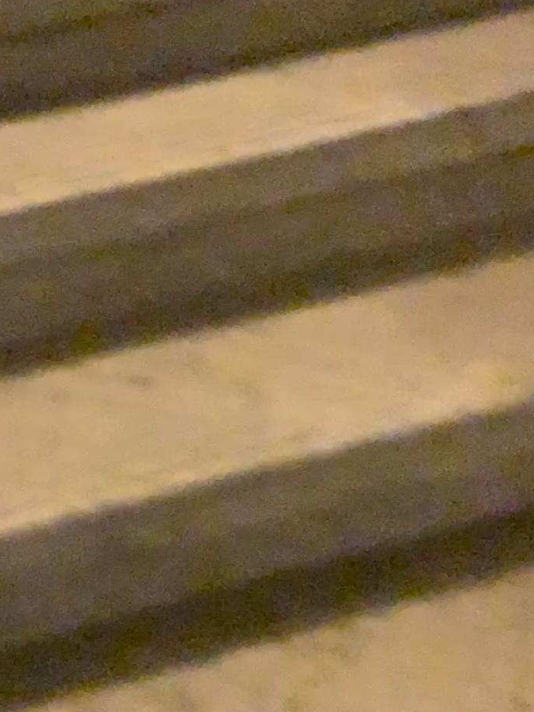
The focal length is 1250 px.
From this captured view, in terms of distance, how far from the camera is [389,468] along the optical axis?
1148 millimetres

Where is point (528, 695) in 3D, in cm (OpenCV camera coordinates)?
(21, 28, 101)

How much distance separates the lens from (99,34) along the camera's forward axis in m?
1.60

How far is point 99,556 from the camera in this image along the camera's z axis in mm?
1080

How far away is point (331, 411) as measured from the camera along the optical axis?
115 cm

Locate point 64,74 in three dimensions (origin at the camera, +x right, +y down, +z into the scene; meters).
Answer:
(-0.25, -0.35, 1.59)

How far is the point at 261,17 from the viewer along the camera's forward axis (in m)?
1.64

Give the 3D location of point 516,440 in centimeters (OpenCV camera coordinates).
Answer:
(24, 8, 120)

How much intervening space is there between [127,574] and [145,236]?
0.41 metres

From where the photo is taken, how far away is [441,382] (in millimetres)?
1172

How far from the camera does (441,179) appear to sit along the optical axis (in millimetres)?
1447

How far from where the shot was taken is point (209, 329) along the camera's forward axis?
1335 millimetres

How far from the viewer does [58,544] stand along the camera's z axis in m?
1.06
